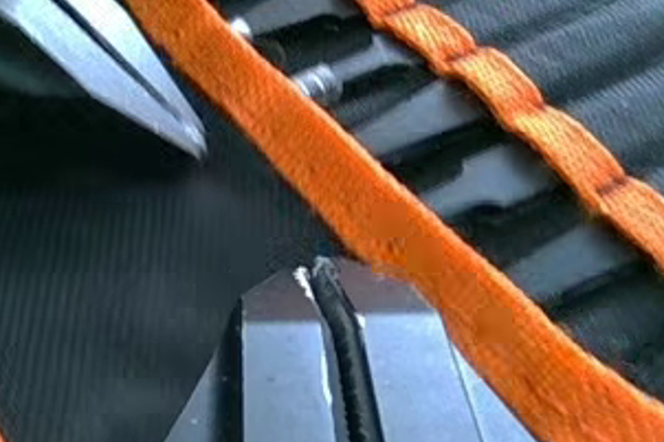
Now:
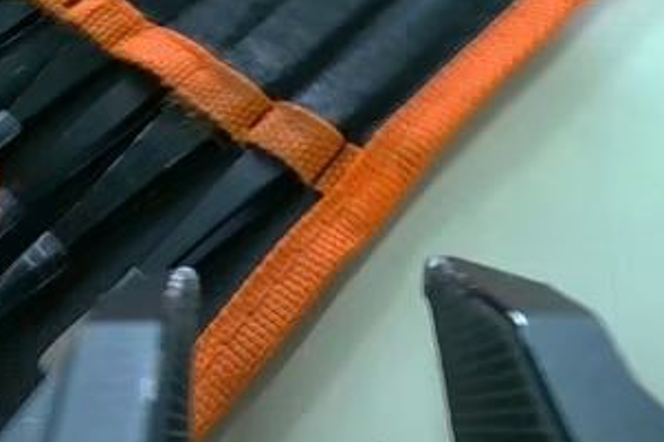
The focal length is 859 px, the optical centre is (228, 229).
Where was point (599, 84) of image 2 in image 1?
out of view
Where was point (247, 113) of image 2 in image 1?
out of view
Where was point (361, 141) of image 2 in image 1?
out of view
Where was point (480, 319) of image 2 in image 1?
on the gripper
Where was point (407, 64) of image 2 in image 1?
out of view
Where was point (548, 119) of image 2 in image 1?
out of view
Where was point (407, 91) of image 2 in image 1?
out of view
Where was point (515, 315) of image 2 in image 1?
on the gripper
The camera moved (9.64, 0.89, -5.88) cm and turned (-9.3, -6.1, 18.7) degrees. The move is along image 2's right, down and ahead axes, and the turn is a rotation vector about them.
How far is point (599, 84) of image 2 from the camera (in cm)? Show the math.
In image 1: out of view, so can't triangulate
Depth by eye ≈ 14.3 cm
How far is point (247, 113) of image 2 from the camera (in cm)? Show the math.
In image 1: out of view, so can't triangulate
Depth by eye ≈ 14.1 cm
